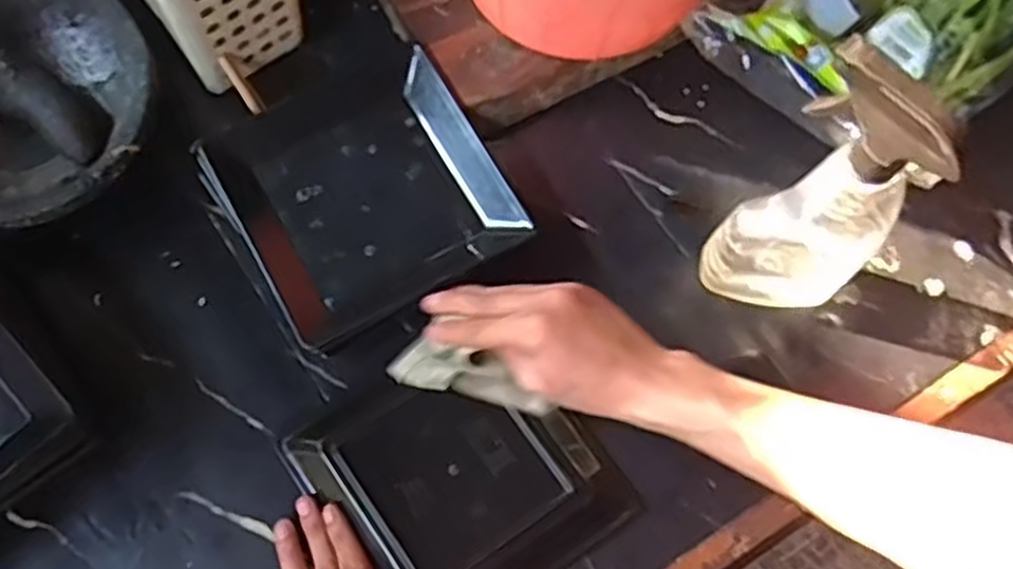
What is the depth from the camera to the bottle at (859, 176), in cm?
50.6
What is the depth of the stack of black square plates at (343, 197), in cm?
62.3
